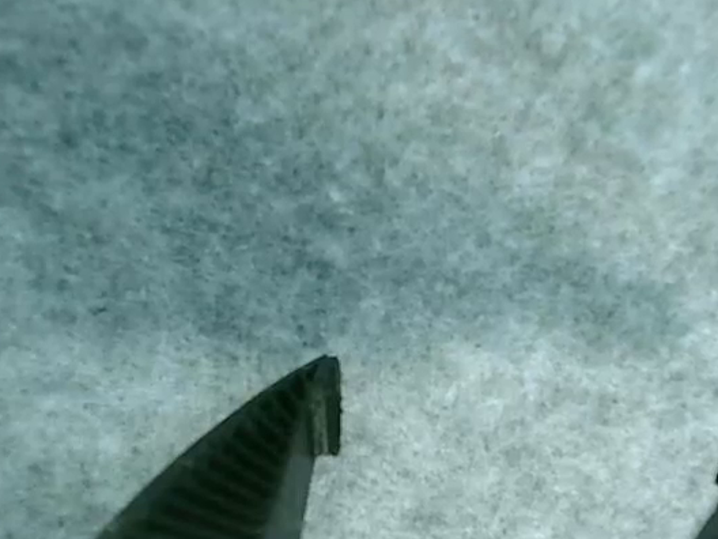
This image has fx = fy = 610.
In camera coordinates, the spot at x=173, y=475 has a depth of 0.090 m.
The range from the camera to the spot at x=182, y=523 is 0.082 m.
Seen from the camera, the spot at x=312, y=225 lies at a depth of 0.119 m.
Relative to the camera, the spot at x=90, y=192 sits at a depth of 0.119 m.
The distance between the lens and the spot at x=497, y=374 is 0.126 m.
